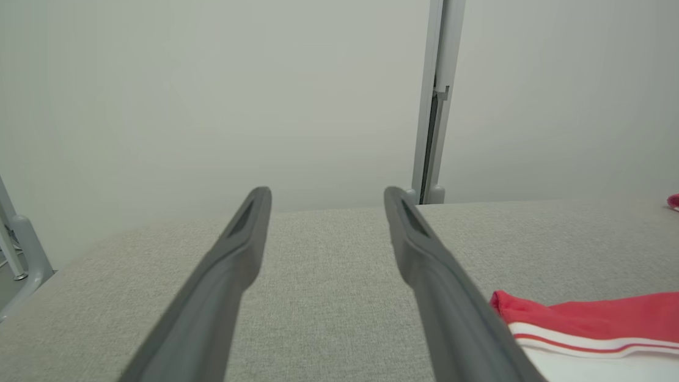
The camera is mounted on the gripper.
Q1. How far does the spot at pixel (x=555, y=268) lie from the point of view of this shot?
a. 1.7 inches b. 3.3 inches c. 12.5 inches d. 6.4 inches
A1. c

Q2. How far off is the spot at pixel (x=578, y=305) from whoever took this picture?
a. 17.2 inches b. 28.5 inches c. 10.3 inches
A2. c

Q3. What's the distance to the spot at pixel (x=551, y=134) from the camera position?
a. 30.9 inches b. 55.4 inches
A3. a

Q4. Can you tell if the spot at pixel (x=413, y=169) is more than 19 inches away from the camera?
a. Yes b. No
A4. a

